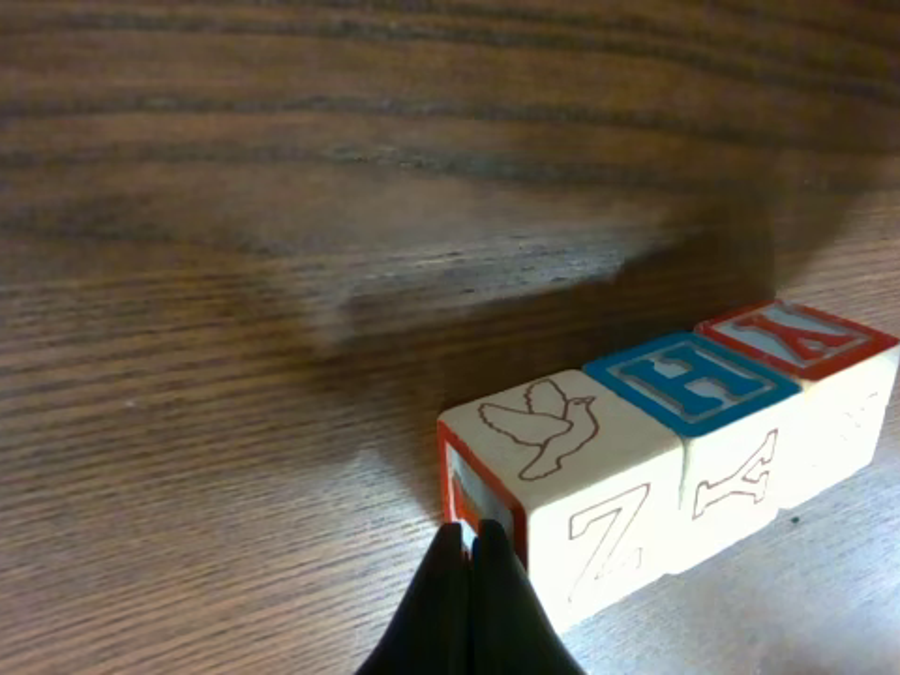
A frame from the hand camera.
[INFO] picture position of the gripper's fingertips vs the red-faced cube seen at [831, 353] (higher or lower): Lower
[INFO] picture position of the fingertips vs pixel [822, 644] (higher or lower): Higher
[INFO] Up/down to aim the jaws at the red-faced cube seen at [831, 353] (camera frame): Up
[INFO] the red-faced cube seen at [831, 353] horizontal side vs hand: Right
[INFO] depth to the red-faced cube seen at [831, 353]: 4.7 inches
